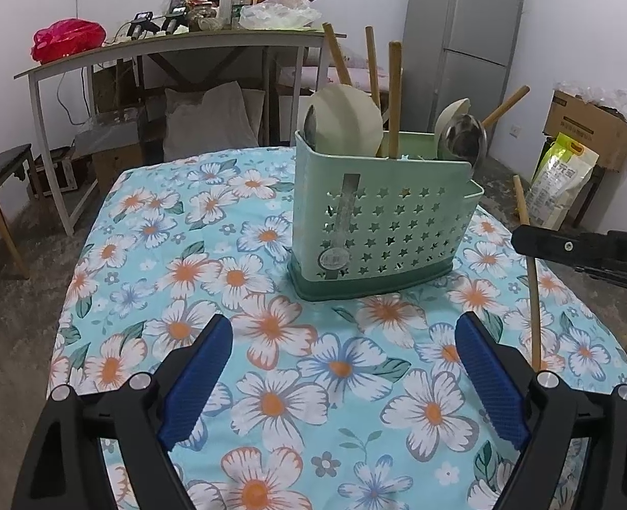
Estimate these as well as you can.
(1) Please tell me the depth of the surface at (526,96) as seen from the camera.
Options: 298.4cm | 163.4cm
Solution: 163.4cm
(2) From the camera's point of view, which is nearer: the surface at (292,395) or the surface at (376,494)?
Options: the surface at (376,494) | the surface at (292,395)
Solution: the surface at (376,494)
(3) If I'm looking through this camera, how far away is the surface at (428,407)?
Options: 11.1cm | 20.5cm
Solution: 20.5cm
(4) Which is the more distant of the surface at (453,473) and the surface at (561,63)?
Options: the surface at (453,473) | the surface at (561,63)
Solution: the surface at (561,63)
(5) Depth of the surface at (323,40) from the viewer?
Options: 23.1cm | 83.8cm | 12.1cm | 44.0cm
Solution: 83.8cm
